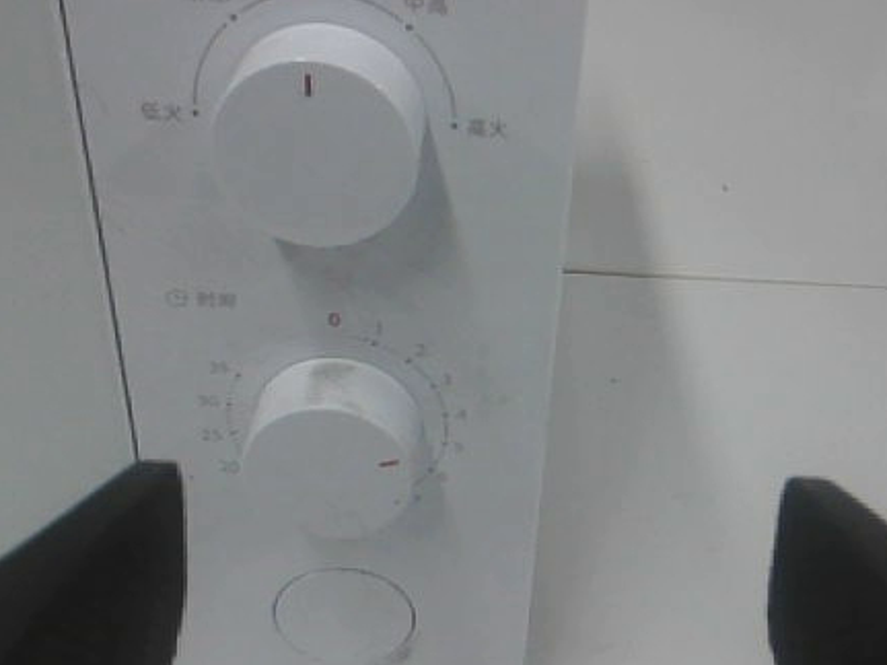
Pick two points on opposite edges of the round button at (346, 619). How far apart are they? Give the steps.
Physical span ≈ 3.5 cm
Opposite edges: (274, 619), (414, 619)
Span in the image = 414 − 274 = 140 px
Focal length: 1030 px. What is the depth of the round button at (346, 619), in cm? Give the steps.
Depth = focal length × physical span / span in the image = 1030 × 3.5 / 140 = 25.8 cm
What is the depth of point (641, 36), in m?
0.815
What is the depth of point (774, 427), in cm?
40.8
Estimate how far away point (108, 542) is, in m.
0.092
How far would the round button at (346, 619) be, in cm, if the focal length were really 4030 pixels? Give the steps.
Depth = focal length × physical span / span in the image = 4030 × 3.5 / 140 = 100.8 cm
